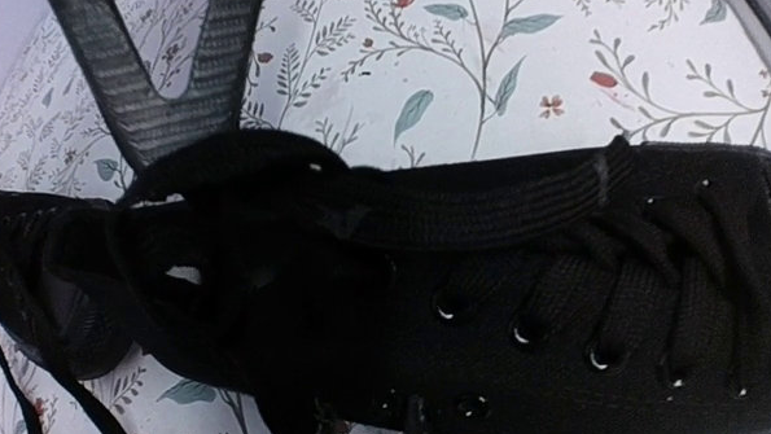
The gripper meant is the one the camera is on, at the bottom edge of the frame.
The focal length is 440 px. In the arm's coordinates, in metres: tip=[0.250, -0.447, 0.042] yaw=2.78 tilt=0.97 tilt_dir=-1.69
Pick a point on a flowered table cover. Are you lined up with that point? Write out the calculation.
Flowered table cover: at (442, 26)
Going straight down, the gripper lands at: (372, 419)
Error right in the image ~ 0.022 m
Error up in the image ~ 0.161 m
Image right, in the arm's axes = (cos(yaw), sin(yaw)) = (cos(2.78), sin(2.78)) = (-0.935, 0.354)
Image up, in the arm's axes = (-sin(yaw), cos(yaw)) = (-0.354, -0.935)
Move = error right * image right + error up * image up = 0.022 * (-0.935, 0.354) + 0.161 * (-0.354, -0.935) = (-0.078, -0.143) m
Goal = tip + move = (0.250, -0.447) + (-0.078, -0.143) = (0.172, -0.590) m
Distance to move = sqrt((-0.078)**2 + (-0.143)**2) = 0.163 m
Lined up (within 0.02 m)? 0.163 >= 0.02, so no
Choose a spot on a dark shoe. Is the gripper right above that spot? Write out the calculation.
Dark shoe: at (4, 227)
Going straight down, the gripper lands at: (372, 419)
Error right in the image ~ -0.201 m
Error up in the image ~ 0.070 m
Image right, in the arm's axes = (cos(yaw), sin(yaw)) = (cos(2.78), sin(2.78)) = (-0.935, 0.354)
Image up, in the arm's axes = (-sin(yaw), cos(yaw)) = (-0.354, -0.935)
Move = error right * image right + error up * image up = -0.201 * (-0.935, 0.354) + 0.070 * (-0.354, -0.935) = (0.163, -0.137) m
Goal = tip + move = (0.250, -0.447) + (0.163, -0.137) = (0.413, -0.584) m
Distance to move = sqrt(0.163**2 + (-0.137)**2) = 0.213 m
Lined up (within 0.02 m)? 0.213 >= 0.02, so no
